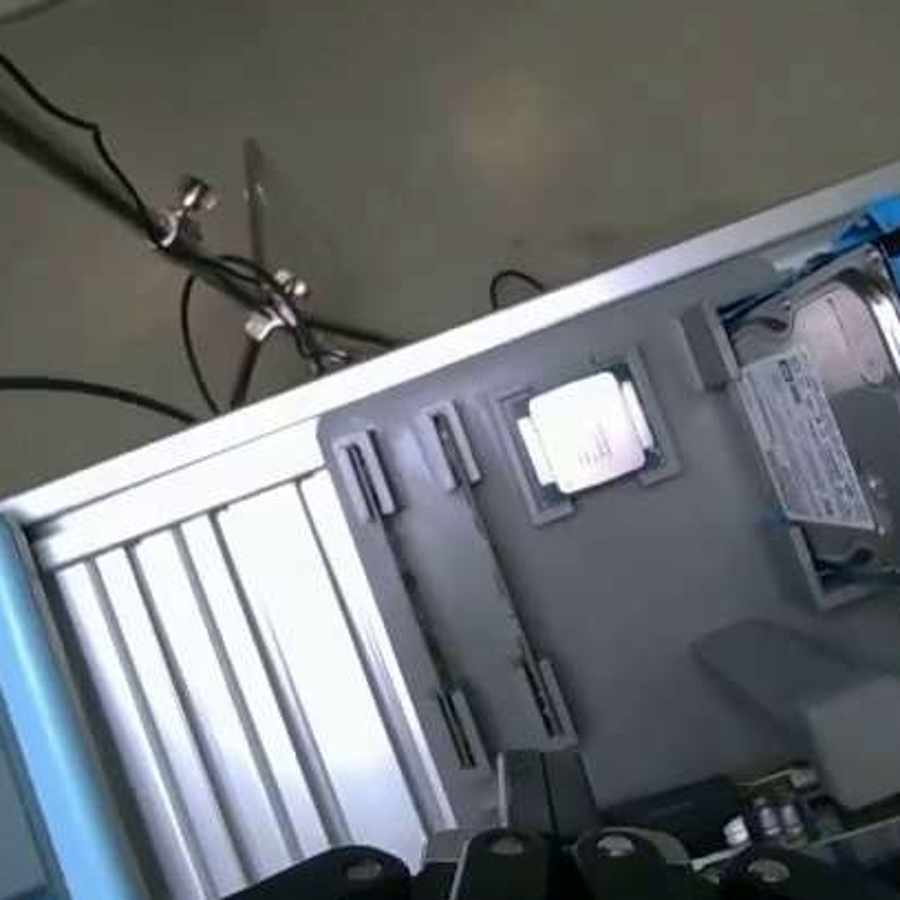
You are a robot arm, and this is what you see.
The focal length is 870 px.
### Which is closer to where the photo was taken from, the grey tray or the hard drive?
hard drive

### How far does the ram lie from the point of view of this shot in centimetres? Just the number.
36.1

### Is the CPU more than 9 centimeters wide, edge to edge?
No

### Give the depth of the CPU relative to the camera. Answer in centimetres. Just the number.
35.1

